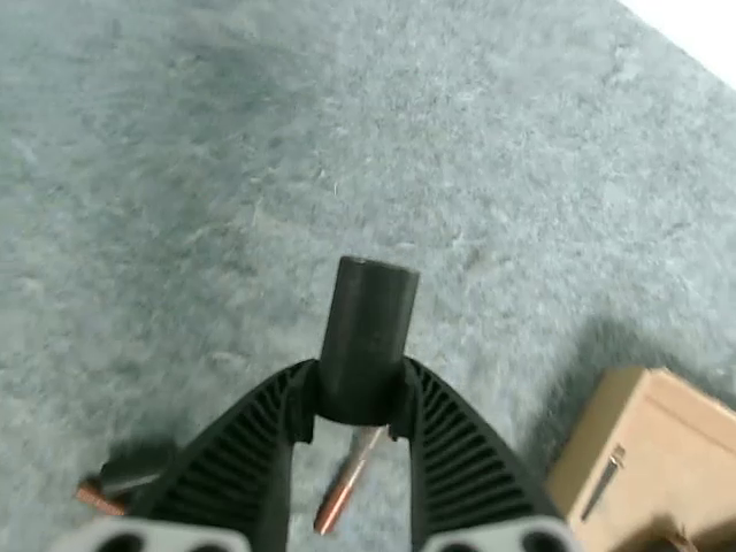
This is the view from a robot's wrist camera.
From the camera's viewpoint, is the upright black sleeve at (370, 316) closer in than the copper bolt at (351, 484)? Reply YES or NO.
YES
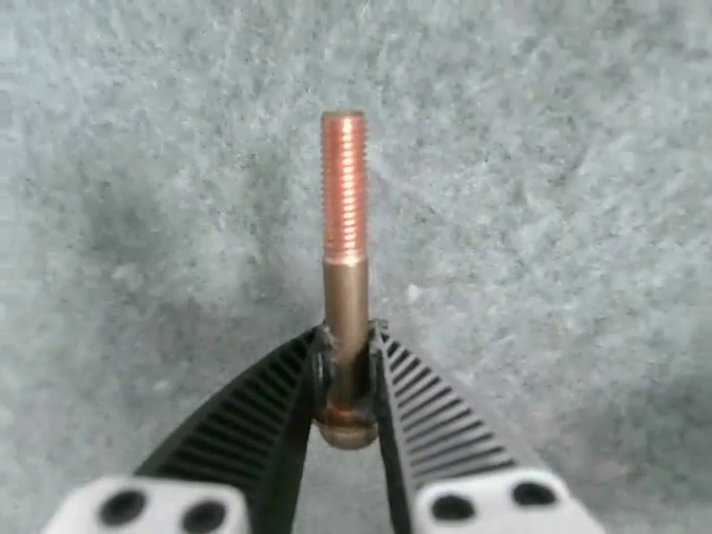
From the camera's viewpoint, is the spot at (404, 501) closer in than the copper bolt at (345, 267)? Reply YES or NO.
YES
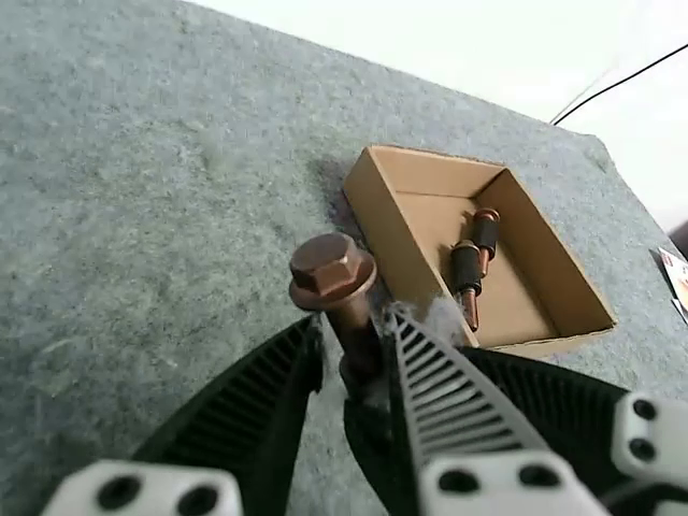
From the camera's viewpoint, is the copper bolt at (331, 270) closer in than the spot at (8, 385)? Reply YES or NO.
YES
